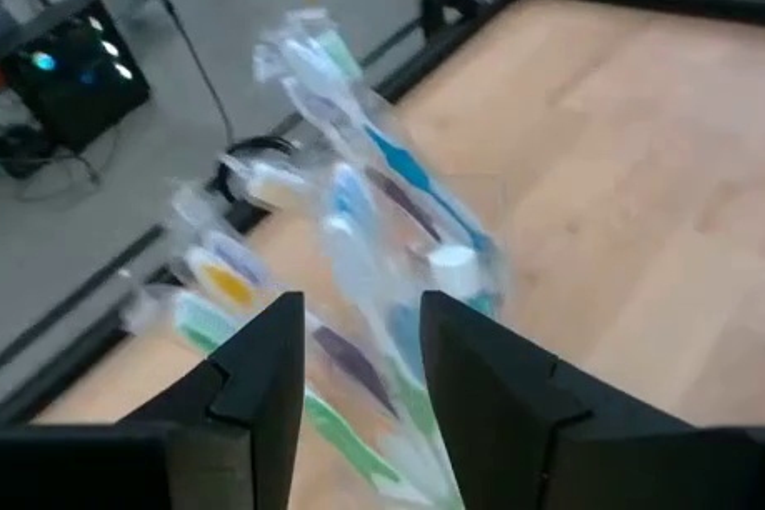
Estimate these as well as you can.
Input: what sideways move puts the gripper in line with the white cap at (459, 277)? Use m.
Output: right: 0.059 m
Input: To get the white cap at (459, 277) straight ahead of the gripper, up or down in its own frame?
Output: down
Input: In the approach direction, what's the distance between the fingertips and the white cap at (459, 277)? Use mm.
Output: 132 mm
